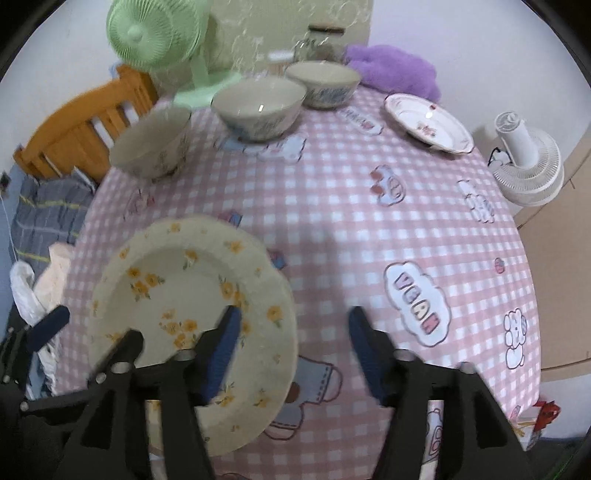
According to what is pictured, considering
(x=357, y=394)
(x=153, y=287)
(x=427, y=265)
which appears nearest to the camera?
(x=357, y=394)

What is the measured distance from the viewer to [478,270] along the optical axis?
21.1 cm

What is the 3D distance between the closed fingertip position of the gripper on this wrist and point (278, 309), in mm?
32

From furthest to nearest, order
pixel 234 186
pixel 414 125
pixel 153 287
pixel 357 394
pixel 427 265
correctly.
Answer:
pixel 414 125 > pixel 234 186 > pixel 427 265 > pixel 153 287 > pixel 357 394

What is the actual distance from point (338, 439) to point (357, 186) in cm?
27.1

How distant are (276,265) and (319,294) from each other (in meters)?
0.049

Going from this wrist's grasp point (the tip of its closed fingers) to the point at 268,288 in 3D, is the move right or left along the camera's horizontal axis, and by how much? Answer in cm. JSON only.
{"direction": "left", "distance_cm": 1.9}

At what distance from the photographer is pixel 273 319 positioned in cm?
15.5

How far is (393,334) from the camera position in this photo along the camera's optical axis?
18.8 cm

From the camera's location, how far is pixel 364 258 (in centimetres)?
22.0

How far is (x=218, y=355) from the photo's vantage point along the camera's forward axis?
0.262ft

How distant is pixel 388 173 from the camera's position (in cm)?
27.0

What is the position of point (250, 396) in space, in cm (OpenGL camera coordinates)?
(-2.9, -9.7, -13.0)

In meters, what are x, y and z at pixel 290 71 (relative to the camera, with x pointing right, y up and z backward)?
(-0.006, 0.302, -0.290)

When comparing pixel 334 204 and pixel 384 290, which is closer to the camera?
pixel 384 290

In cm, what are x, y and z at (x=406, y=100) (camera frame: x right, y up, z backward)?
(21.7, 29.2, -32.5)

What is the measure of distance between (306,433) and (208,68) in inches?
27.67

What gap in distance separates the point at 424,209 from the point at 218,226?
0.237 metres

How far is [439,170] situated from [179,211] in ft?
1.206

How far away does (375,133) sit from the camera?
306 mm

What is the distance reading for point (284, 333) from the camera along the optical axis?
0.151m

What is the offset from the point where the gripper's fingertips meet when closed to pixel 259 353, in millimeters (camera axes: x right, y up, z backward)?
(-25, -33, -18)

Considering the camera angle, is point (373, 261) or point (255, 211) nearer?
point (373, 261)

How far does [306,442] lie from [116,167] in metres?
0.351

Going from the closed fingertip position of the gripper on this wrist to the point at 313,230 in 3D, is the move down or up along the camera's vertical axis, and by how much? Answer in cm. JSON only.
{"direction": "up", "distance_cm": 6.0}

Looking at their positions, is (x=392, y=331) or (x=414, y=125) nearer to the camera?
(x=392, y=331)

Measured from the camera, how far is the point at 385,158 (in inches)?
11.13
